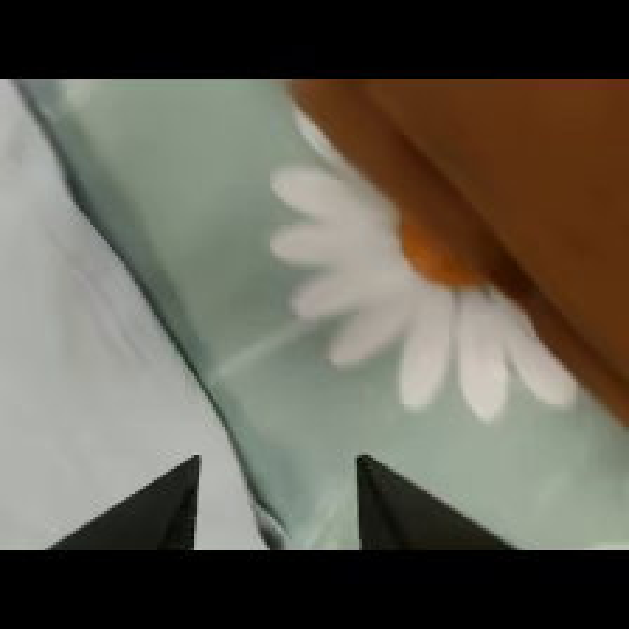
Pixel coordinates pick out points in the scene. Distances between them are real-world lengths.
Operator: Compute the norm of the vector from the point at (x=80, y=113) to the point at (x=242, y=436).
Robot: 13.2 centimetres
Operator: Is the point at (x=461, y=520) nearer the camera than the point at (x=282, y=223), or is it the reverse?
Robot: the point at (x=461, y=520)
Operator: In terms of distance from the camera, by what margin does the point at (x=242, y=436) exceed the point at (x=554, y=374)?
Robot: 5.8 centimetres
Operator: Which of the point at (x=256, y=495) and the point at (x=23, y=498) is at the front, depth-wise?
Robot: the point at (x=256, y=495)
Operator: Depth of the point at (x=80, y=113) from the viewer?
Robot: 23.0 centimetres
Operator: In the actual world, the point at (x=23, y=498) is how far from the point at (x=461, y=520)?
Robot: 24.4 centimetres
